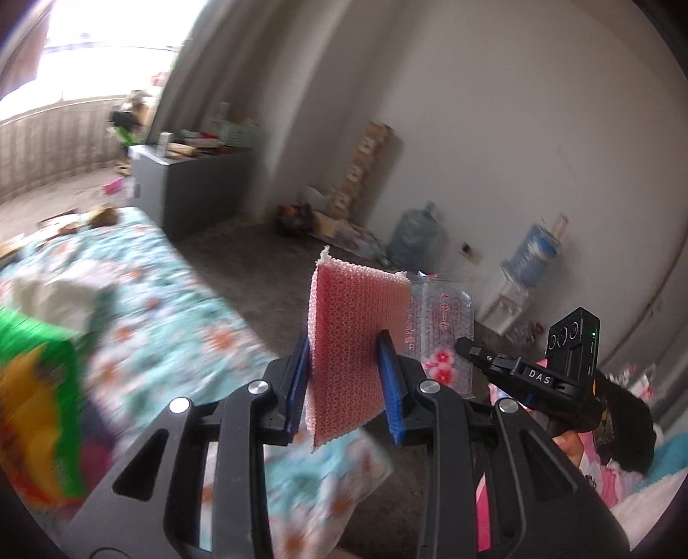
> From this vantage point, how far off is point (416, 167) (centimeters)? Tell me briefly.
Point (416, 167) appears at a camera distance of 168 centimetres.
> Estimate the distance from the camera to point (473, 62). Report lengths in centimeters. Use a full sentence.
The estimated depth of point (473, 62) from the camera is 122 centimetres.
> Is point (332, 478) located more distant from the camera compared to point (238, 231)? Yes or no?
No
> Which one's nearer, point (304, 464) or point (528, 172)? Use a full sentence.
In this photo, of point (304, 464) and point (528, 172), the one closer to the camera is point (304, 464).
